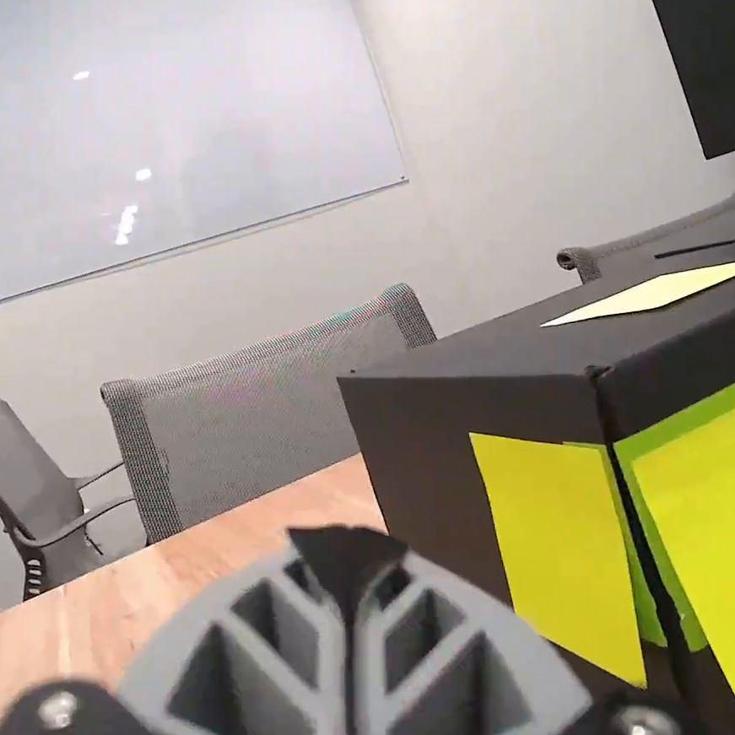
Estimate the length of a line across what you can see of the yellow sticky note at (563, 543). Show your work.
Physical span: about 7.7 cm
Edge pixels: (538, 442), (594, 664)
Apparent span = sqrt((594 - 538)^2 + (664 - 442)^2) = 229 px
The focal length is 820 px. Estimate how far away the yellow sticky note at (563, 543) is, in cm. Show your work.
Distance = focal length * physical span / apparent span = 820 * 7.7 / 229 = 27.6 cm
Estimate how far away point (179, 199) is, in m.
2.668
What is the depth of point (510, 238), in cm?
249.6
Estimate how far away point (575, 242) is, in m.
2.234
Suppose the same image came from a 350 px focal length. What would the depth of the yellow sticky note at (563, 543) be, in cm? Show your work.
Distance = focal length * physical span / apparent span = 350 * 7.7 / 229 = 11.8 cm
